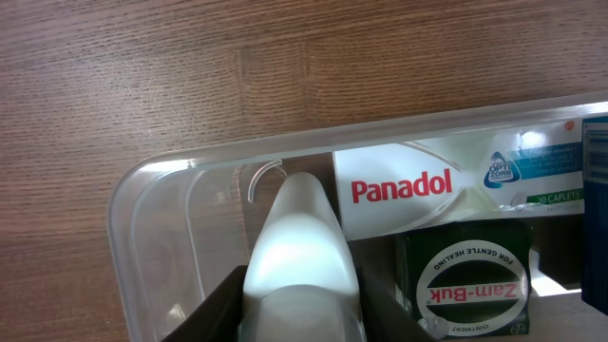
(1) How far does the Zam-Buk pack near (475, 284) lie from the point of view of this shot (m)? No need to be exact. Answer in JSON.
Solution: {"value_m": 0.16}
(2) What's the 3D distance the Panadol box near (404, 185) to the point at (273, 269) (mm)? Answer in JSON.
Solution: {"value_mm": 89}
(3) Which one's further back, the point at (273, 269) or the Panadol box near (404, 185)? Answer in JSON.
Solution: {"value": "Panadol box near (404, 185)"}
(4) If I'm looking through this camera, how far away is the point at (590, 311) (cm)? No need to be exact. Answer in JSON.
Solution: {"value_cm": 19}
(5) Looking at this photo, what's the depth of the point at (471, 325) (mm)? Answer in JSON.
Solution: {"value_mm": 161}
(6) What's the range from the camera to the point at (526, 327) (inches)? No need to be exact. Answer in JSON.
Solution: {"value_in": 6}
